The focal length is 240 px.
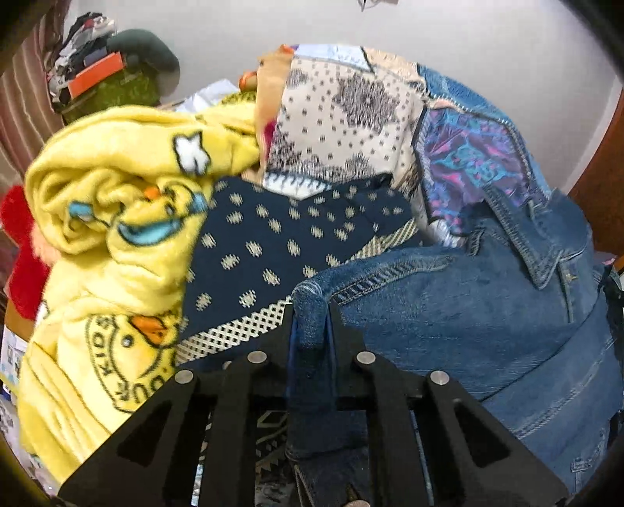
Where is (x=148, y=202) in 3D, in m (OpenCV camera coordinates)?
(-0.123, -0.037, 0.147)

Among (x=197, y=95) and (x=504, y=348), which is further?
(x=197, y=95)

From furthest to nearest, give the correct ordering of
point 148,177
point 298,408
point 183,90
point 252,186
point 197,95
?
point 183,90, point 197,95, point 252,186, point 148,177, point 298,408

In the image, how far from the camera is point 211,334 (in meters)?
0.13

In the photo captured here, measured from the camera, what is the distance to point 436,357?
11.9 cm

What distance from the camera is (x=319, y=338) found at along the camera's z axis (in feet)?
0.37

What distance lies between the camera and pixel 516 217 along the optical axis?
164mm

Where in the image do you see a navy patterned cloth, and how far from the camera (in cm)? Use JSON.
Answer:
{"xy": [280, 242], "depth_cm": 17.7}

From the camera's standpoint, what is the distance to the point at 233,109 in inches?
9.97

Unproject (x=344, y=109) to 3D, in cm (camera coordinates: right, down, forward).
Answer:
(4.3, -18.8, 27.5)

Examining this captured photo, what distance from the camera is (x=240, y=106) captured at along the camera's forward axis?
0.838ft

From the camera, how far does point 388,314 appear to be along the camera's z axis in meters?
0.13

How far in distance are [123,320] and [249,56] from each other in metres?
1.28

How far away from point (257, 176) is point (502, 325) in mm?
283

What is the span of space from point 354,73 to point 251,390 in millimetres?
386

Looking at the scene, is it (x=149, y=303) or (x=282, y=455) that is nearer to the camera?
(x=282, y=455)

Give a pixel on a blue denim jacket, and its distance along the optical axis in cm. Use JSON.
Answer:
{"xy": [467, 312], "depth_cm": 13.5}

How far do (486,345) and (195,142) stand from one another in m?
0.29

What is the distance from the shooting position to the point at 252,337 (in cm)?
13.7
